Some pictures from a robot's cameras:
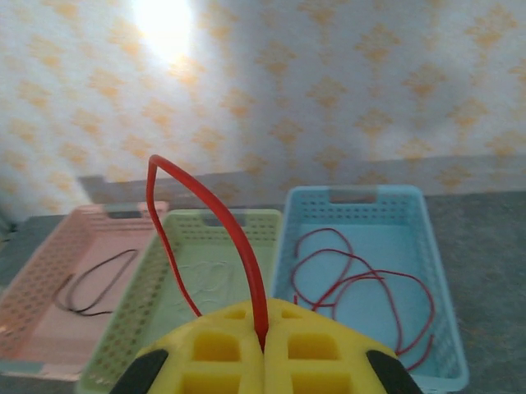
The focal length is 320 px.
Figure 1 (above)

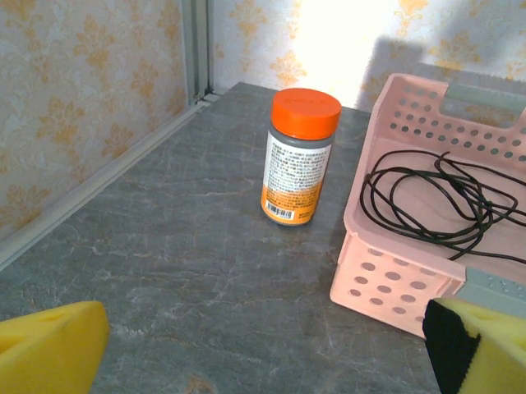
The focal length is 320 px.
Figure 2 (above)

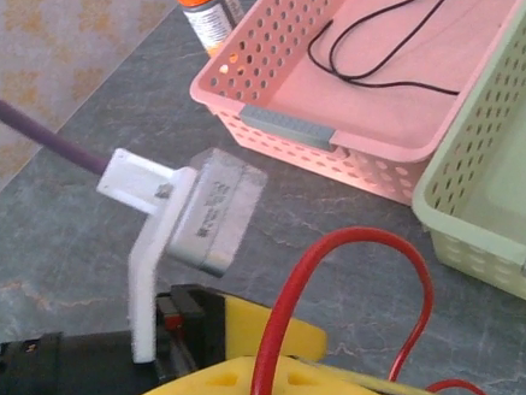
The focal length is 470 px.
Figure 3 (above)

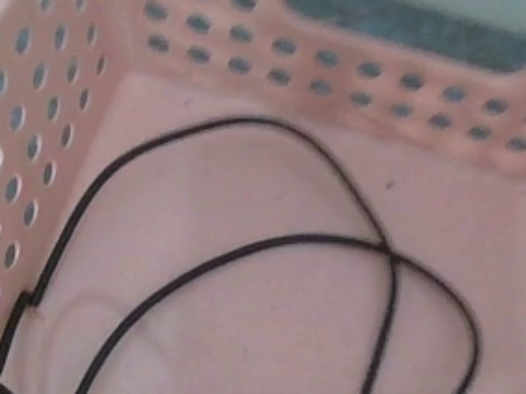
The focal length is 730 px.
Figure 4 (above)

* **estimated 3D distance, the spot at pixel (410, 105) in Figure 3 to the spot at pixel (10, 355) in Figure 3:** 34.3cm.
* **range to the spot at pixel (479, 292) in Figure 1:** 44.7cm.
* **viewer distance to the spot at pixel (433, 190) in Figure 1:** 60.1cm.
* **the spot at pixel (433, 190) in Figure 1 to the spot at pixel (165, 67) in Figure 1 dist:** 52.0cm.
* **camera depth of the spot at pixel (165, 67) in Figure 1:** 49.8cm.
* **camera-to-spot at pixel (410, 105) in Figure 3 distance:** 39.6cm.
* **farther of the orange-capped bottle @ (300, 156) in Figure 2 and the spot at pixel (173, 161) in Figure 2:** The spot at pixel (173, 161) in Figure 2.
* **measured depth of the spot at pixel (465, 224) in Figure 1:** 53.7cm.
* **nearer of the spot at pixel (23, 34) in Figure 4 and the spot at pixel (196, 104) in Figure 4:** The spot at pixel (23, 34) in Figure 4.
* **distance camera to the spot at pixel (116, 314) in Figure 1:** 42.6cm.
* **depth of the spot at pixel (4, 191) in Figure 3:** 54.8cm.
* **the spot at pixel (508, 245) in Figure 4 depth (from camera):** 25.8cm.
